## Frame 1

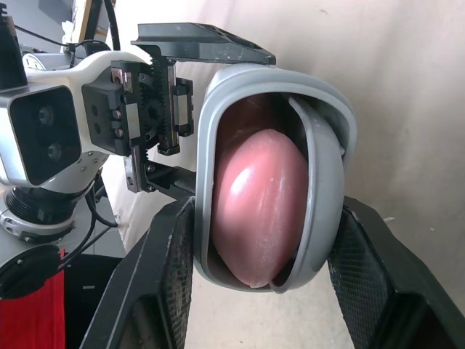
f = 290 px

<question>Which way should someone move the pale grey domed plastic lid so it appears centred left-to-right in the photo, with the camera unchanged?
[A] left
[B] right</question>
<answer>[A]</answer>
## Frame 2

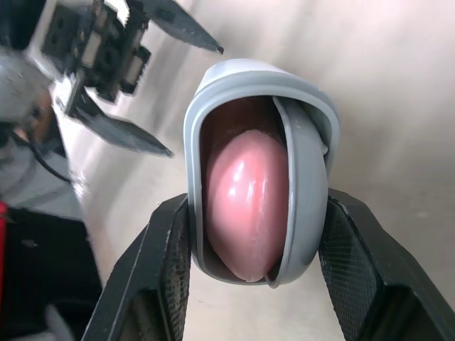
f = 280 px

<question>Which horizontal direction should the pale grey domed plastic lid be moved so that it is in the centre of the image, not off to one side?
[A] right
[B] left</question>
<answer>[B]</answer>
